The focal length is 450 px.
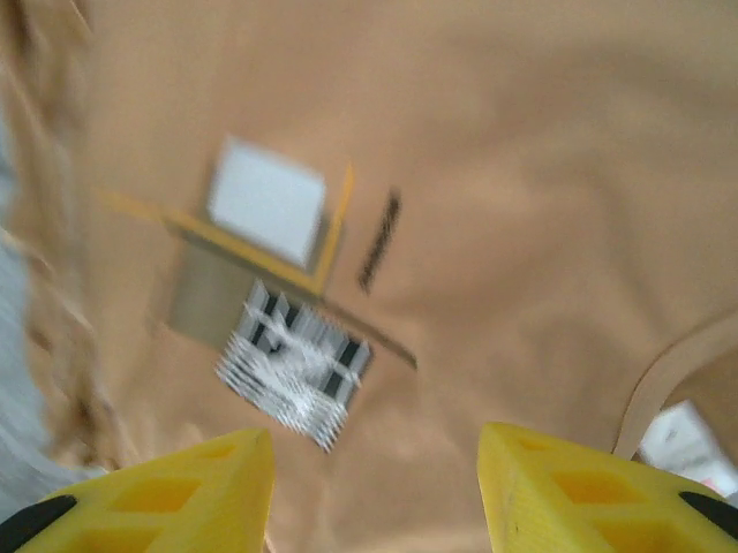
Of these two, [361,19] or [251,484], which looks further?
[361,19]

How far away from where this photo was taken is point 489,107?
17.9 cm

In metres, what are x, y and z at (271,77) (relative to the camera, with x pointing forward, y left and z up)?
(0.215, 0.048, 0.096)

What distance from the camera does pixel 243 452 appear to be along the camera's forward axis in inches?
3.10

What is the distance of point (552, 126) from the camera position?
0.171 meters

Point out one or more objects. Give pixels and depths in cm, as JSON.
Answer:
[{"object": "small white label", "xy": [690, 445], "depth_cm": 17.3}]

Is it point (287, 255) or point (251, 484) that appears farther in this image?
point (287, 255)

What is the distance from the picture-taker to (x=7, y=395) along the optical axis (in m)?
0.364

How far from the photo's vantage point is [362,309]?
0.219m

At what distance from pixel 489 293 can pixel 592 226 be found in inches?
1.89

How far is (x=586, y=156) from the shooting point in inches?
6.65

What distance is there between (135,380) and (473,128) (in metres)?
0.262

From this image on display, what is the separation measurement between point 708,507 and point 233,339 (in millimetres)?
225

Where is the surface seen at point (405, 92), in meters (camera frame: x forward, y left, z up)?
(0.191, -0.015, 0.079)

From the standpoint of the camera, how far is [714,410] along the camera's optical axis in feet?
0.549

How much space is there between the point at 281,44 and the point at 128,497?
20.2 centimetres

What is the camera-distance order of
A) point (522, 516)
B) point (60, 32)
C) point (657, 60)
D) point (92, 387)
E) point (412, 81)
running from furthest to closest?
1. point (92, 387)
2. point (60, 32)
3. point (412, 81)
4. point (657, 60)
5. point (522, 516)

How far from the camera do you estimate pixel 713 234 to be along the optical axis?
0.158m
